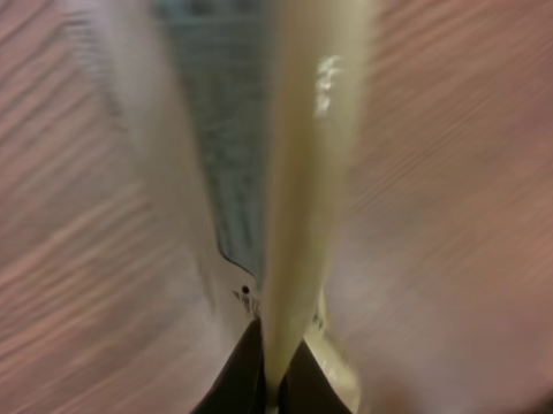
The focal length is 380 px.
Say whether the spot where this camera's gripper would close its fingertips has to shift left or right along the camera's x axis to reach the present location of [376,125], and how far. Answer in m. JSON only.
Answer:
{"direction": "right", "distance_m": 0.062}

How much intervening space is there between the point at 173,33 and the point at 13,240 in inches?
5.51

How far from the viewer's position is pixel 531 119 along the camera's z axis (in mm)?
250

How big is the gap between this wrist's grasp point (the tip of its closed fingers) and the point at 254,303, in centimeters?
15.2

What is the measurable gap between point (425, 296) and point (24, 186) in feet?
0.87

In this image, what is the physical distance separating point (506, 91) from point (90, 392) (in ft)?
1.08

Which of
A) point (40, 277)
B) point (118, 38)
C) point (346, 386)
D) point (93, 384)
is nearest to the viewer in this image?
point (118, 38)

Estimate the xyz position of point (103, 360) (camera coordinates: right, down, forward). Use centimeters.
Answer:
(-10.8, 9.6, 23.0)

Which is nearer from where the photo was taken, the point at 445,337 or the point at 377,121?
the point at 377,121

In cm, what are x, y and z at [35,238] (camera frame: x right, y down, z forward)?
(-13.2, 1.7, 20.1)

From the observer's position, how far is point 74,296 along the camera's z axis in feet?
0.70

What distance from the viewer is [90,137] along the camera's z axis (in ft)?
0.64

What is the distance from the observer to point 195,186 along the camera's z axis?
214 mm

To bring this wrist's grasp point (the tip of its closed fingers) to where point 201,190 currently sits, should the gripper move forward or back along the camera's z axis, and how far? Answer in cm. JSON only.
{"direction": "forward", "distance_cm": 12.0}

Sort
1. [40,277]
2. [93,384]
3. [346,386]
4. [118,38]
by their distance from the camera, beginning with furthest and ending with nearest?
[346,386] → [93,384] → [40,277] → [118,38]

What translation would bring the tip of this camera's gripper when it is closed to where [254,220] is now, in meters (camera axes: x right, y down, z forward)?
(-0.012, -0.026, 0.134)

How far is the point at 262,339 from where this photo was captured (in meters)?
0.08

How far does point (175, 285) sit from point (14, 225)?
0.09 metres

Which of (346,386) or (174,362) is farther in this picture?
(346,386)

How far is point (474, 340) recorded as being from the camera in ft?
0.98

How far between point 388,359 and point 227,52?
0.794ft

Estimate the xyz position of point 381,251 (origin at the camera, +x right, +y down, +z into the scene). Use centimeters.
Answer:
(7.1, 3.0, 25.4)

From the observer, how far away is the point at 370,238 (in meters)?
0.25

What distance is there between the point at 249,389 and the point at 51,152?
18.1cm

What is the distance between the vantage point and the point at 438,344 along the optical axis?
290 millimetres

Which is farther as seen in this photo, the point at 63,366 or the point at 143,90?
the point at 63,366

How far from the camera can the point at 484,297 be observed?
28.6cm
